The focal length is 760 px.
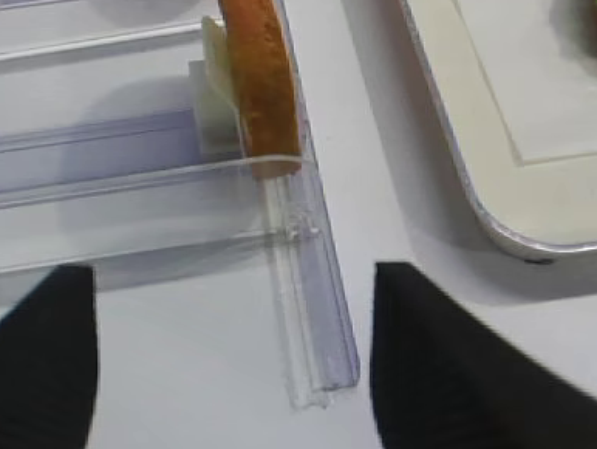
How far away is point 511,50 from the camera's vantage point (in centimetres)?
35.8

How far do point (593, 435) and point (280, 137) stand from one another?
0.206 meters

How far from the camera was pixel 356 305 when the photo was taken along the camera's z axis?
0.300 m

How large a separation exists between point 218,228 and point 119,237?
4.2cm

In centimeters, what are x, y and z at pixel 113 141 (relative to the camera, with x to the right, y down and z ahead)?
(-8.4, -3.7, 33.9)

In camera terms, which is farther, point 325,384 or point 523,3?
point 523,3

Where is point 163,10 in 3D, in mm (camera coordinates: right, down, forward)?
(-69, -110, 378)

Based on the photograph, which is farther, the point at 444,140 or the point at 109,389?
the point at 444,140

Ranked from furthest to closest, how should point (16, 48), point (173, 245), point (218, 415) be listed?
point (16, 48) > point (173, 245) > point (218, 415)

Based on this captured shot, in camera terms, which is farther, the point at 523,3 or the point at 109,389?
the point at 523,3

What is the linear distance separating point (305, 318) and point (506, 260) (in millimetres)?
82

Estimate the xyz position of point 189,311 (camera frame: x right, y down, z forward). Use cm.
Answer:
(-4.3, 3.4, 30.0)

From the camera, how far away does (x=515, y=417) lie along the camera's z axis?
0.078m

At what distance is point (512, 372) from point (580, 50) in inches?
11.97

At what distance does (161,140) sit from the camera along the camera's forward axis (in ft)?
1.112

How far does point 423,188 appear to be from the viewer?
326mm

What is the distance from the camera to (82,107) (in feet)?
1.145

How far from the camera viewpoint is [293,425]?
279 millimetres

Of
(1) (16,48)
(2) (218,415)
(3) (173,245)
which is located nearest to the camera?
(2) (218,415)

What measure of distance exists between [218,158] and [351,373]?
10.7 cm

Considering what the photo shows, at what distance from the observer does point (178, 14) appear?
1.235 ft

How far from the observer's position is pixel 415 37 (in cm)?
34.8

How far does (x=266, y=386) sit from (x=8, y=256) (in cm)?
12.1
